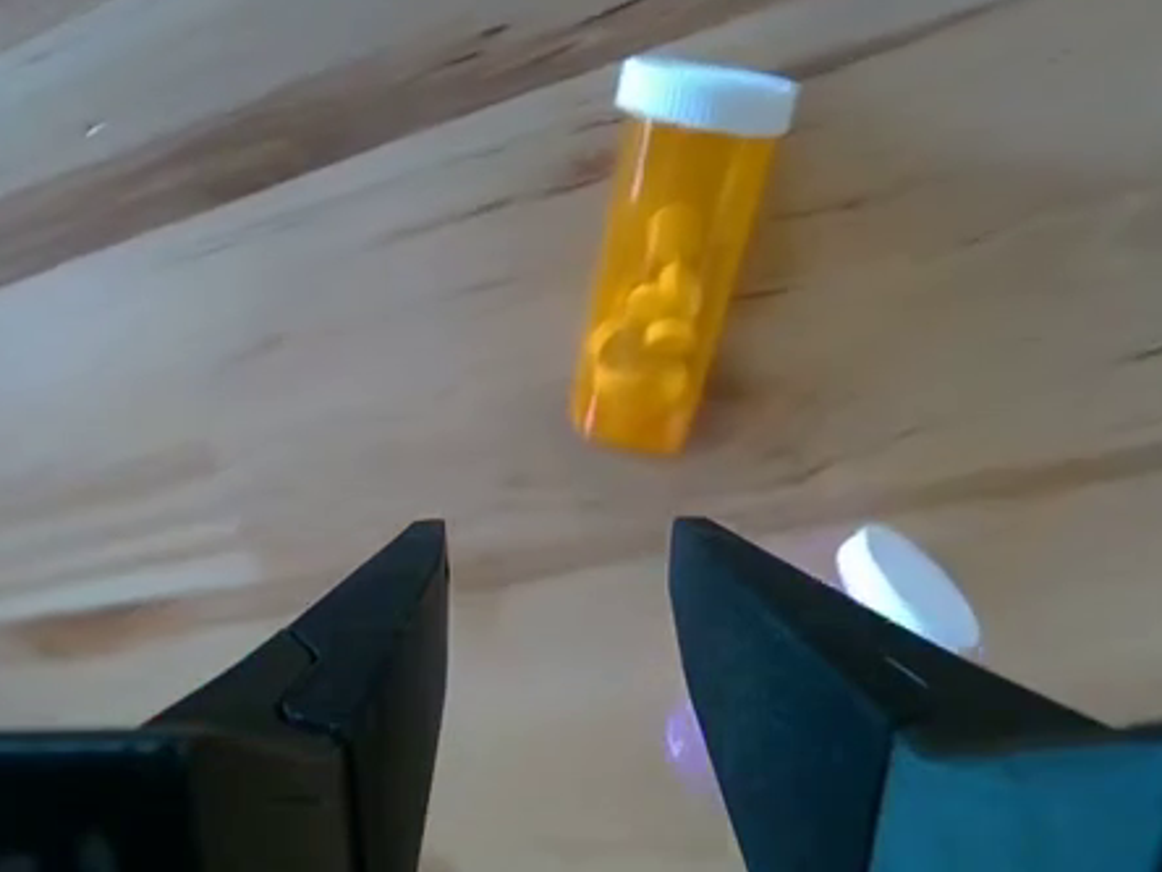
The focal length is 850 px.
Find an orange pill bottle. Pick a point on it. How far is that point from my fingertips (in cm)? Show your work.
Where the fingertips would meet: pixel (575, 551), depth ≈ 10.9 cm
Orange pill bottle: pixel (668, 289), depth ≈ 14.1 cm
Ahead = object depth − fingertip depth = 14.1 − 10.9 = 3.2 cm
Right of the fingertips ≈ 1.9 cm
Down from the fingertips ≈ -3.8 cm
Distance = √(ahead² + right² + down²) = √(3.2² + 1.9² + (-3.8)²) = 5.3 cm
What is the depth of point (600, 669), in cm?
19.3
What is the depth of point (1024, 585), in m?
0.159
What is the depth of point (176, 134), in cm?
17.3
